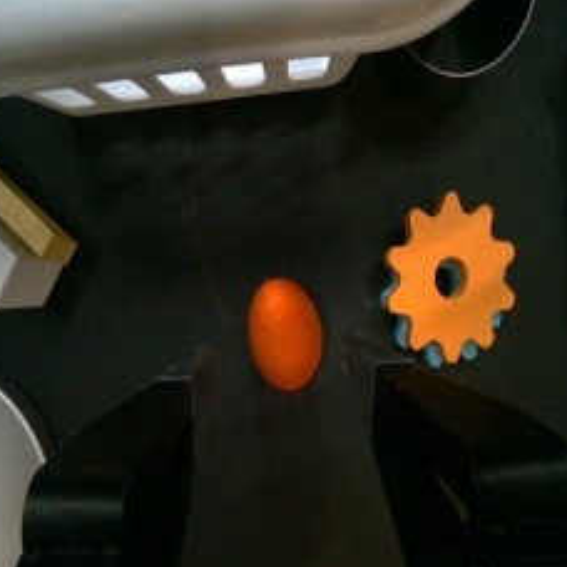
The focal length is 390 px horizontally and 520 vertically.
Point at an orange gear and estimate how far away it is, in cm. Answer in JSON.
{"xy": [453, 247], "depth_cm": 15.5}
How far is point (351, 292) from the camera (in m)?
0.176
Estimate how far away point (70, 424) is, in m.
0.193
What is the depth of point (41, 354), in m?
0.194
